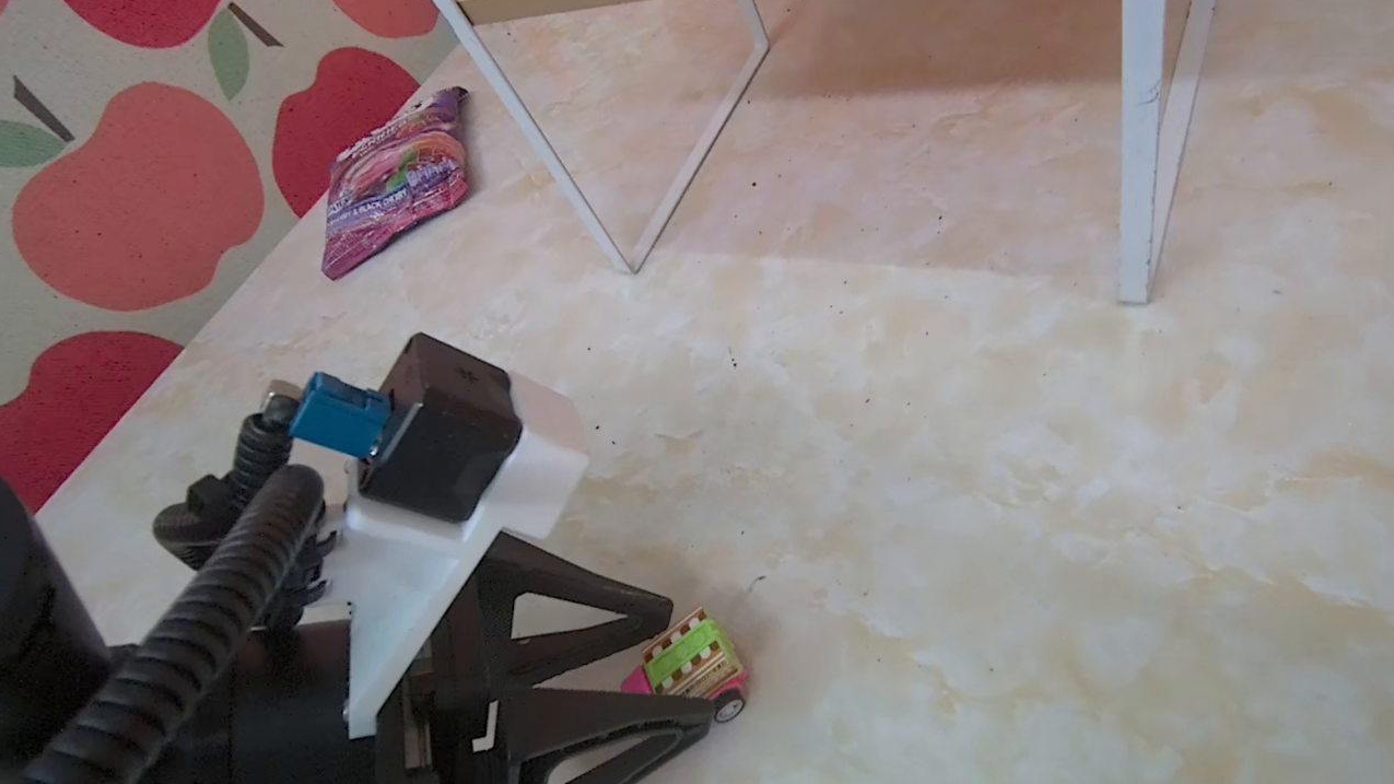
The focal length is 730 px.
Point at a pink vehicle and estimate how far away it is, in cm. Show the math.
Position in the image: (690, 664)
Endpoints: (649, 646), (748, 678)
Size in pixels = sqrt((748 - 649)^2 + (678 - 646)^2) = 104 px
Actual size ≈ 3.8 cm
Distance from the camera = focal length * actual size / size in pixels = 730 * 3.8 / 104 = 26.7 cm
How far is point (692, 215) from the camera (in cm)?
45.8
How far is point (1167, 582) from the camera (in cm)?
25.4
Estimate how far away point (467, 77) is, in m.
0.69
